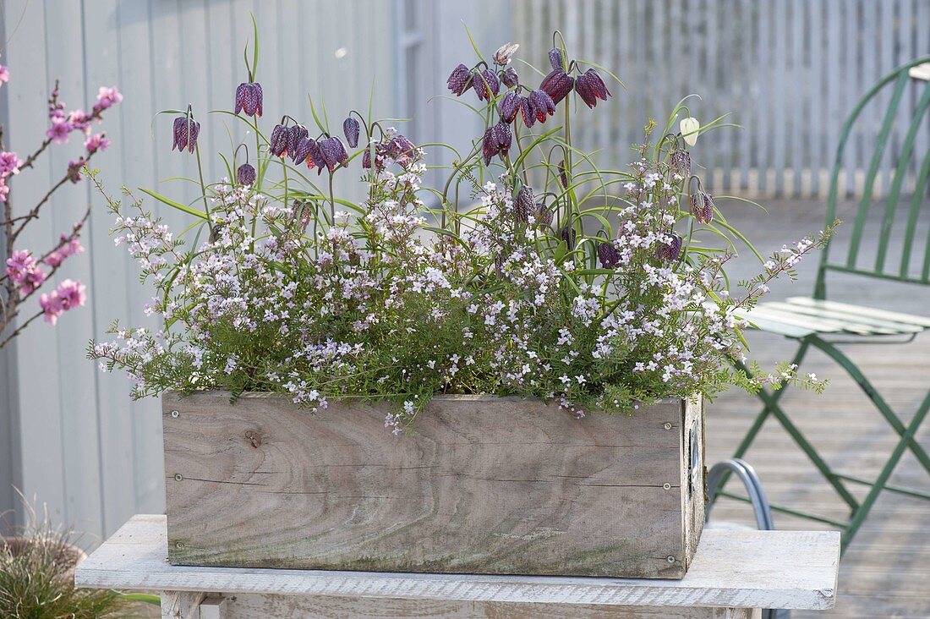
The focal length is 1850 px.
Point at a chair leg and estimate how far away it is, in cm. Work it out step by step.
Position in the image: (792, 431)
Edge pixels: (741, 362), (852, 509)
Size in the image = sqrt((852 - 741)**2 + (509 - 362)**2) = 184 px
True size ~ 30.2 cm
Depth = focal length * true size / size in the image = 1850 * 30.2 / 184 = 303.6 cm
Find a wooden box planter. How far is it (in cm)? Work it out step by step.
Position in the image: (434, 489)
Edge pixels: (166, 481), (701, 492)
Size in the image = sqrt((701 - 166)**2 + (492 - 481)**2) = 535 px
True size ~ 50.6 cm
Depth = focal length * true size / size in the image = 1850 * 50.6 / 535 = 175.0 cm
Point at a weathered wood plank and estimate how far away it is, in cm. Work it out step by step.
Position in the image: (705, 583)
Edge pixels: (74, 577), (834, 577)
Size in the image = 834 - 74 = 760 px
True size ~ 71.9 cm
Depth = focal length * true size / size in the image = 1850 * 71.9 / 760 = 175.0 cm
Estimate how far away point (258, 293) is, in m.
1.794
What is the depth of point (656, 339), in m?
1.715
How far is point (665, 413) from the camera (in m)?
1.702
